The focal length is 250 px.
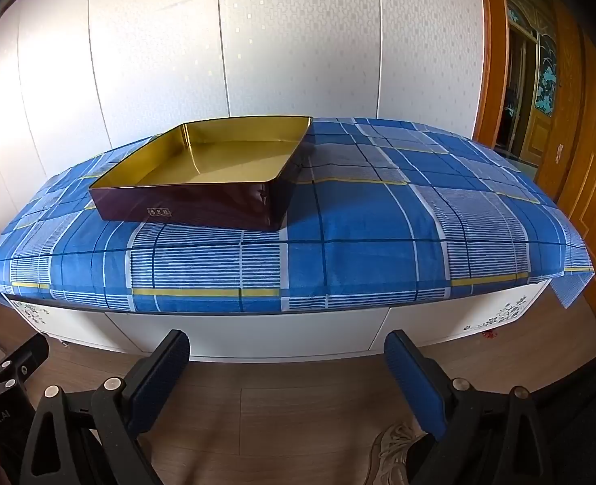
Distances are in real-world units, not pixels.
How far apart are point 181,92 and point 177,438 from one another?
868mm

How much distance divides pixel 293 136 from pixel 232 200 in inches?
10.50

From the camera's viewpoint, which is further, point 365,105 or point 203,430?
point 365,105

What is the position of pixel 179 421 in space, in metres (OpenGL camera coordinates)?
(-0.266, -0.404, -0.406)

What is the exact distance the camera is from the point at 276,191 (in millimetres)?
251

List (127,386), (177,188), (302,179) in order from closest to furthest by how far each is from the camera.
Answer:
(127,386)
(177,188)
(302,179)

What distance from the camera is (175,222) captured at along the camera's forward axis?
0.273 metres

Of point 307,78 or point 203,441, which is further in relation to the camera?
point 307,78

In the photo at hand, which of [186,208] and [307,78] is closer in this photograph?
[186,208]

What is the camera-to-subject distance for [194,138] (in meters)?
0.470

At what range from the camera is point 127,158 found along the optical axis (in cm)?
32.8

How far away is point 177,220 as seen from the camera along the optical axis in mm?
270

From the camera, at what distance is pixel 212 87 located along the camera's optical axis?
21.36 inches

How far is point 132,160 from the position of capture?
0.340 metres

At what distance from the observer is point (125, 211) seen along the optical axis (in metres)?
0.273

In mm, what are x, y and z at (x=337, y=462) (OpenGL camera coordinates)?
(86, -448, -352)

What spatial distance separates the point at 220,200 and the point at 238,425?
1.538 feet

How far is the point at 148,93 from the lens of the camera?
0.516 metres

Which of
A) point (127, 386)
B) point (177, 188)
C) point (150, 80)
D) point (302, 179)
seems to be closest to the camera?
point (127, 386)

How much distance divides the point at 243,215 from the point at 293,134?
266 millimetres

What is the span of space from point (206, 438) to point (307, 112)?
841 mm

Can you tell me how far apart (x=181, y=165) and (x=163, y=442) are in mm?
603

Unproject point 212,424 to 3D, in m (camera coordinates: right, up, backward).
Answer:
(-0.184, -0.396, -0.412)
